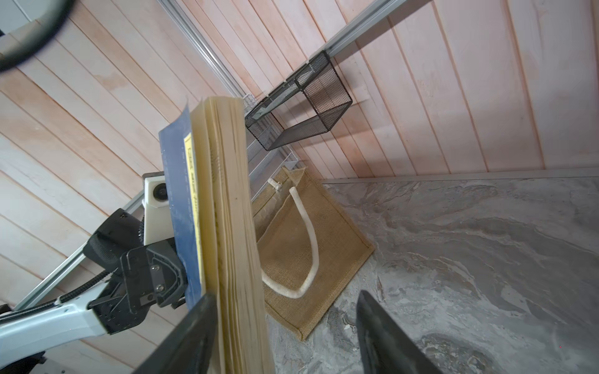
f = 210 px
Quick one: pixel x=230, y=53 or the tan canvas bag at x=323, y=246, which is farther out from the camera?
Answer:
pixel x=230, y=53
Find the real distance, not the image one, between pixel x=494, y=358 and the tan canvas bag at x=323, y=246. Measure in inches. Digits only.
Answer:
10.8
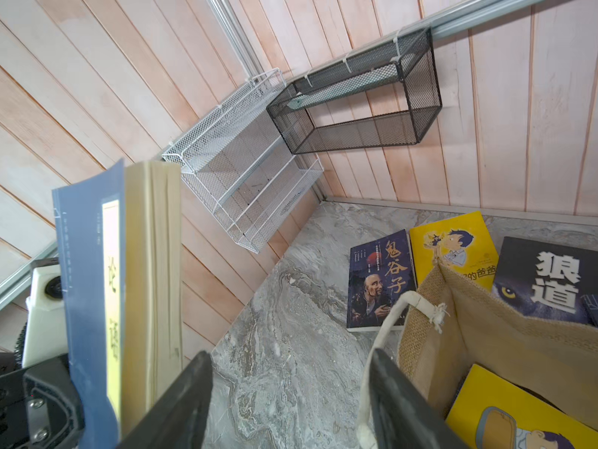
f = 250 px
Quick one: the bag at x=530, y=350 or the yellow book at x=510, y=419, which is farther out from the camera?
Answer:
yellow book
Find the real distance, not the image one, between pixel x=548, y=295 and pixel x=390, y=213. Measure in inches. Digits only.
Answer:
14.7
